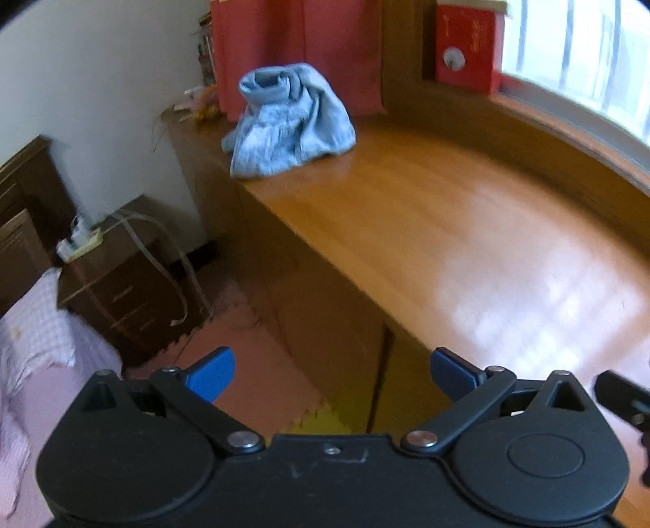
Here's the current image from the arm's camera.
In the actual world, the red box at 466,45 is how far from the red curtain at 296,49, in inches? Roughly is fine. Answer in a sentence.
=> As the crow flies, the red box at 466,45 to the red curtain at 296,49 is 13 in.
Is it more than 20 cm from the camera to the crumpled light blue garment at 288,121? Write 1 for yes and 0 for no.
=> 1
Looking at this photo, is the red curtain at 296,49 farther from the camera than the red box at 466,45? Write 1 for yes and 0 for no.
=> 1
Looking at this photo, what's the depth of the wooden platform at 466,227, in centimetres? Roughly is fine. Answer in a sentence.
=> Relative to the camera, the wooden platform at 466,227 sits at a depth of 32 cm.
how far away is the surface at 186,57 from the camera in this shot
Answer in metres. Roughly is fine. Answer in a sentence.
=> In camera coordinates, the surface at 186,57 has a depth of 0.77 m.
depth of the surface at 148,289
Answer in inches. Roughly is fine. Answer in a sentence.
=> The camera is separated from the surface at 148,289 by 35 in.
